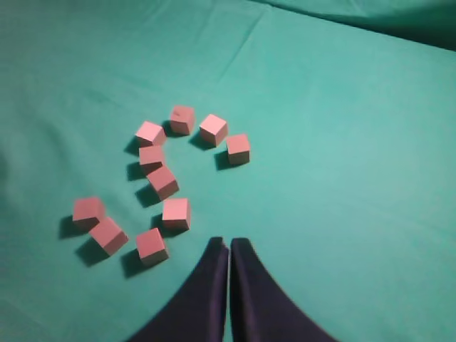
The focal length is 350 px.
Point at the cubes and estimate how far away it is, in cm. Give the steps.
Pixel: (163, 181)
Edges: (156, 170), (171, 194)
Size in the image = sqrt((171 - 156)^2 + (194 - 170)^2) = 28 px
Actual size: about 4.1 cm
Depth = focal length * actual size / size in the image = 350 * 4.1 / 28 = 51.2 cm
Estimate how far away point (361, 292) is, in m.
0.41
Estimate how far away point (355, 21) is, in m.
0.70
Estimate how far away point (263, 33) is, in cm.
69.9
